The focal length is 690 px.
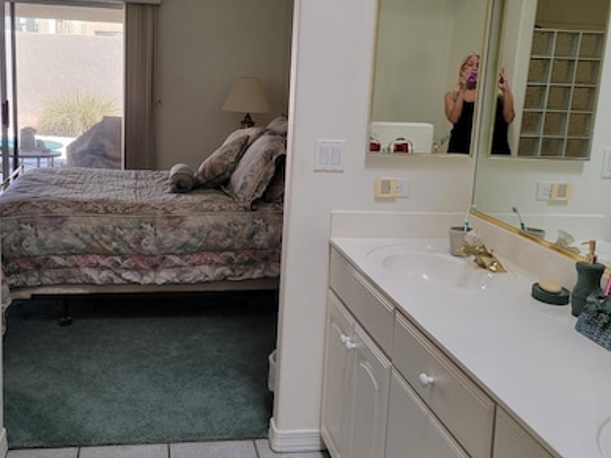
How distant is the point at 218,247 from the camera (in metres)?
3.98

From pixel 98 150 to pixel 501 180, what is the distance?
15.0 feet

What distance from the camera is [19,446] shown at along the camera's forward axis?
2691 millimetres

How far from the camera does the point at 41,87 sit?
240 inches

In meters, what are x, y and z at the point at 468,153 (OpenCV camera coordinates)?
(0.63, -0.30, 2.70)

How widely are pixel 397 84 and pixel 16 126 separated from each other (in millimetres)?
4562

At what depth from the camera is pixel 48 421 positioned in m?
2.88

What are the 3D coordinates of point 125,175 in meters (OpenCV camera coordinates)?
(-1.31, -0.39, 4.95)

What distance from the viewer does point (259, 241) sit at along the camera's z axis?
13.2 ft

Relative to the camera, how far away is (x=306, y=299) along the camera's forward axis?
2699 mm

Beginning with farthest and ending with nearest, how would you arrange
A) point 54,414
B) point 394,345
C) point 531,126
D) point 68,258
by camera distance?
point 68,258
point 54,414
point 531,126
point 394,345

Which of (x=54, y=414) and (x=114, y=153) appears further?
(x=114, y=153)

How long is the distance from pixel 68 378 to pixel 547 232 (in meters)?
2.29

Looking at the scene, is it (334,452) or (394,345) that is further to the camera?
(334,452)

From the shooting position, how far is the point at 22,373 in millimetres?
3311

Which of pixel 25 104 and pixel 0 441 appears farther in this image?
pixel 25 104

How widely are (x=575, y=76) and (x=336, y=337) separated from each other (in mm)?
1220

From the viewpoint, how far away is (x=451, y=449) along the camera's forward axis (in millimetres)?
1567

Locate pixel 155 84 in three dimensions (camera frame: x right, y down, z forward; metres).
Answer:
(-1.34, -1.29, 6.06)

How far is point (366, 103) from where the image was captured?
2564 millimetres

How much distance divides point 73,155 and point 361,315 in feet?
15.5

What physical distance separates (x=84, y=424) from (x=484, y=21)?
7.44 feet

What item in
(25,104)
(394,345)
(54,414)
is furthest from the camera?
(25,104)
